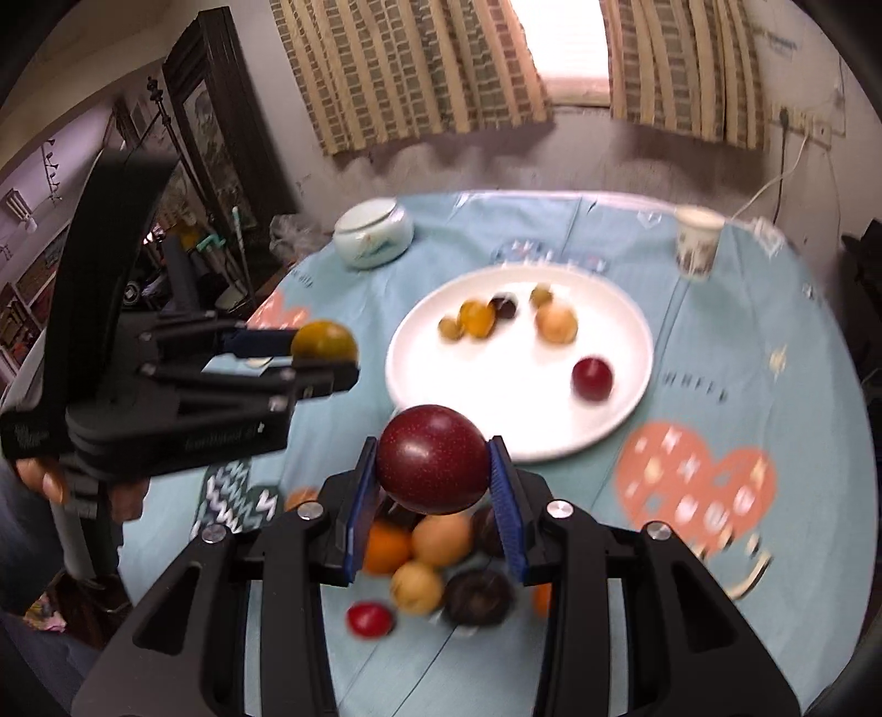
Prompt: Which would the camera see as farther away: the paper cup @ (x=697, y=242) or the maroon fruit @ (x=431, y=466)?
Response: the paper cup

Prompt: What would you say the width of the maroon fruit @ (x=431, y=466) is?
Response: approx. 0.037m

Prompt: how far between the paper cup @ (x=697, y=242) and the maroon fruit @ (x=431, y=466)
Response: approx. 0.415m

